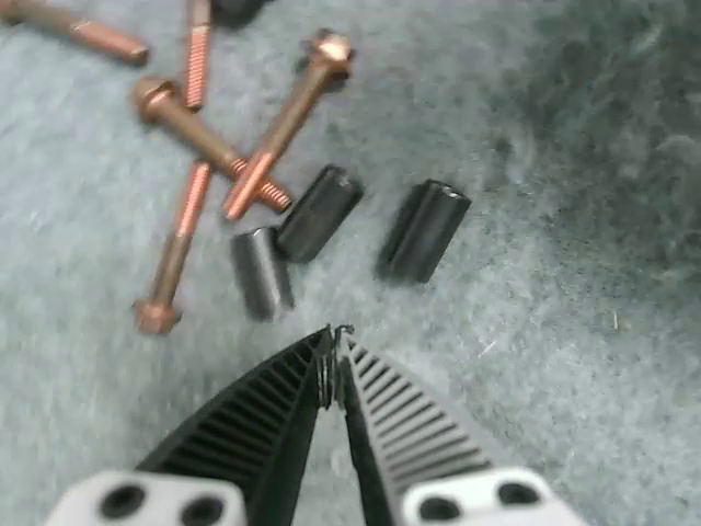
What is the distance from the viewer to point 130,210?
0.218 meters

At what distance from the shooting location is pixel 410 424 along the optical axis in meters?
0.092

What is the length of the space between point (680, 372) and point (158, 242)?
20.9 centimetres

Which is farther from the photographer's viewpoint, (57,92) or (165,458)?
(57,92)

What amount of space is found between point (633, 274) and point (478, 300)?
5.3 centimetres

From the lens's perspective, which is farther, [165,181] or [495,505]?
[165,181]

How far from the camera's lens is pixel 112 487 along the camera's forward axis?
2.84 inches

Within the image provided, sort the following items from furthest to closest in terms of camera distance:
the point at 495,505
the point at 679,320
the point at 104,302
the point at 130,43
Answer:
1. the point at 104,302
2. the point at 130,43
3. the point at 679,320
4. the point at 495,505

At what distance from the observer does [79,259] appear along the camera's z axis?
229mm

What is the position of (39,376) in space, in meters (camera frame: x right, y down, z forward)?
(-0.154, 0.057, 0.247)

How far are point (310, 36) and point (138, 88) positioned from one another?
0.071 meters

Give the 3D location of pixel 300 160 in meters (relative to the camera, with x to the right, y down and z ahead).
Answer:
(-0.019, -0.040, 0.195)

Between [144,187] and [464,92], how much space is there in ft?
0.454

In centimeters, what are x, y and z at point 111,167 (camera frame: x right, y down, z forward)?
(-10.4, -4.2, 21.7)

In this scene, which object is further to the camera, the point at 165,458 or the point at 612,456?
the point at 612,456

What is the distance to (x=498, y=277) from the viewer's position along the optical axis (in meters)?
0.184

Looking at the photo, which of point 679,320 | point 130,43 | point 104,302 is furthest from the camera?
point 104,302

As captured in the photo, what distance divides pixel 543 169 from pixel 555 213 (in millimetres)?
16

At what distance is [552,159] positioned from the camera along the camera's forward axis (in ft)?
0.565

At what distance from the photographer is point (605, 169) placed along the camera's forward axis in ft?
0.553

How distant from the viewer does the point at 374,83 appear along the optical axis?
0.184 m

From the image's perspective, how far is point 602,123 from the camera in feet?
0.547

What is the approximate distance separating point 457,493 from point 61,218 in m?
0.221
